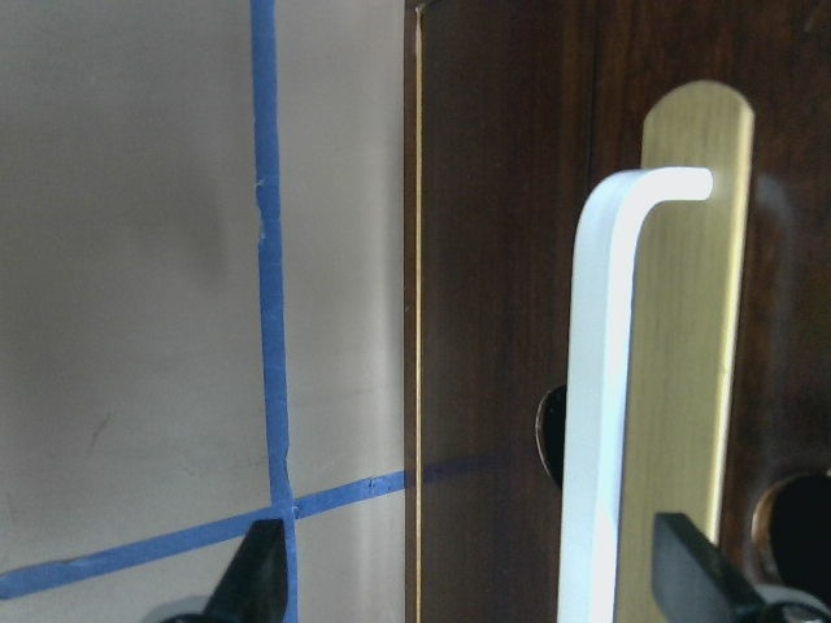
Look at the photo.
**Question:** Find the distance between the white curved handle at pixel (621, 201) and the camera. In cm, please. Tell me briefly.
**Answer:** The depth is 13.3 centimetres.

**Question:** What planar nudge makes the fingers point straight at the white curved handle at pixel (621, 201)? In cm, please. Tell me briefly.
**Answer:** Approximately 3.2 centimetres right and 8.5 centimetres up.

